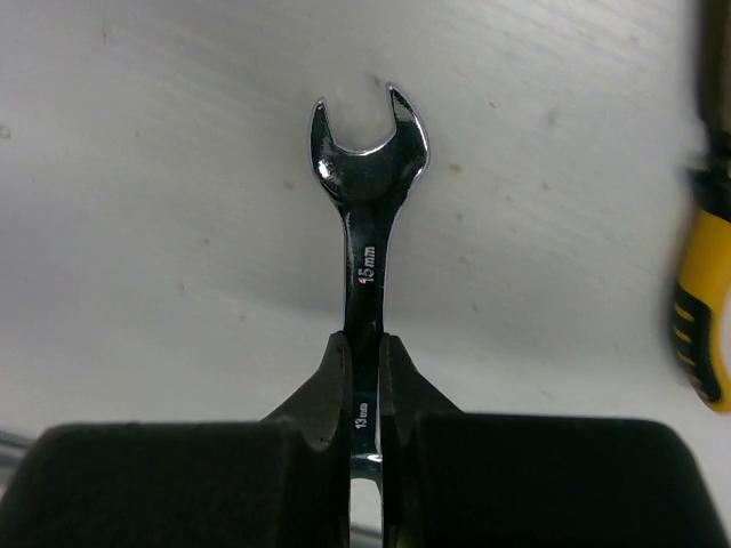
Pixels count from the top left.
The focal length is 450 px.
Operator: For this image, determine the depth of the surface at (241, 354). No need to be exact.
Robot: 0.17 m.
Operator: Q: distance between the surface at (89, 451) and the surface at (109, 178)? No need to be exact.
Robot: About 0.13 m, straight-line.
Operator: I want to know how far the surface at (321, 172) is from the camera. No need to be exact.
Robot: Roughly 0.13 m from the viewpoint.
